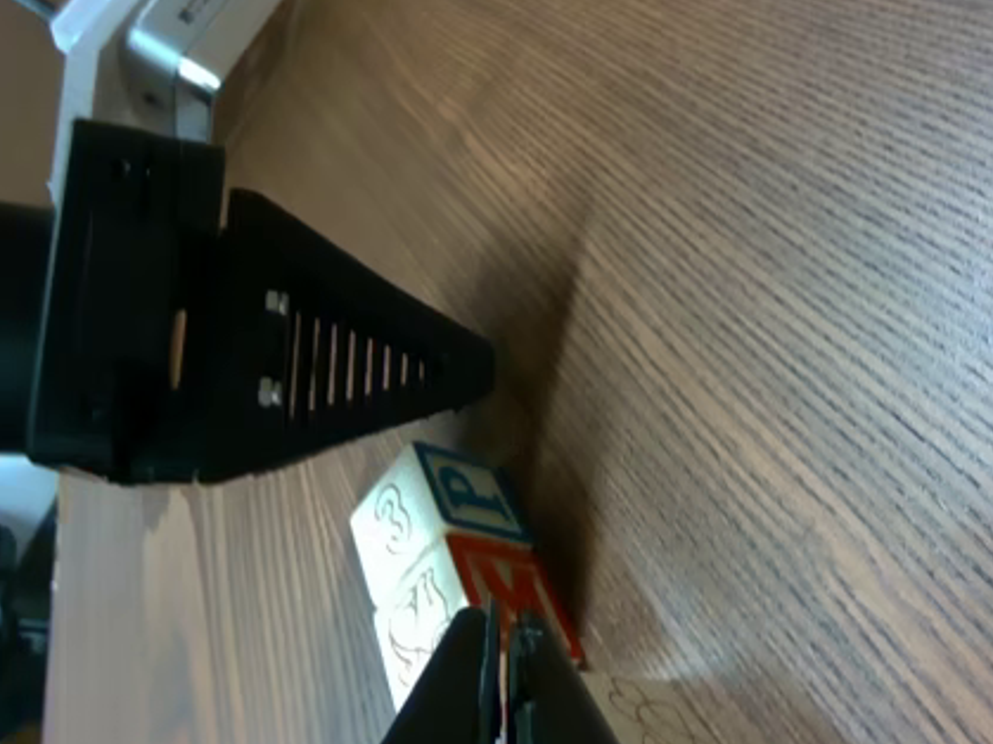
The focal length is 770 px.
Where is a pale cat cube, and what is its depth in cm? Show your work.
Location: (439, 496)
Opposite edges: (357, 541), (502, 481)
Span in the image = sqrt((502 - 357)^2 + (541 - 481)^2) = 157 px
Actual span ≈ 3.9 cm
Depth = focal length * actual span / span in the image = 770 * 3.9 / 157 = 19.1 cm
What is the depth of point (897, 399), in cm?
13.6
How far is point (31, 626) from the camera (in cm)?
191.9
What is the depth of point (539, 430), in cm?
20.2
